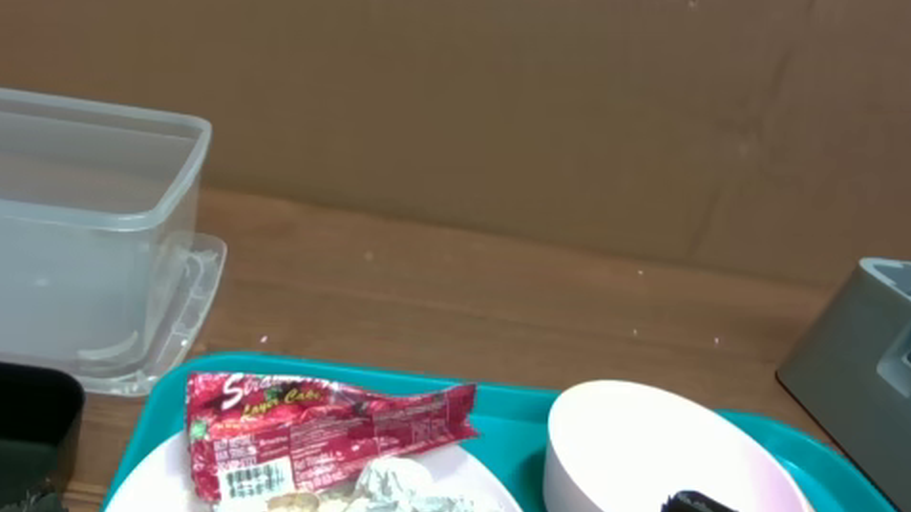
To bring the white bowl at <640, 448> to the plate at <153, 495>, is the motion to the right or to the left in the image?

left

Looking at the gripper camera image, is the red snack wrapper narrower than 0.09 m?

yes

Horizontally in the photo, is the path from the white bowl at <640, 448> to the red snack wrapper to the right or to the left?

left

